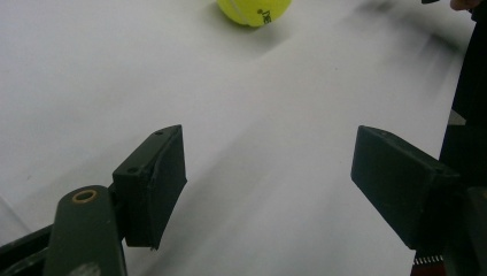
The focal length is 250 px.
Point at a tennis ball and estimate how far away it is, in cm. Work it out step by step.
Location: (253, 13)
Endpoints: (224, 13), (283, 13)
Size in the image = 283 - 224 = 59 px
Actual size ~ 4.6 cm
Distance from the camera = focal length * actual size / size in the image = 250 * 4.6 / 59 = 19.5 cm
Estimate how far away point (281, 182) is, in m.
0.153
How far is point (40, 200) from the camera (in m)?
0.112
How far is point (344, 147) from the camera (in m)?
0.182
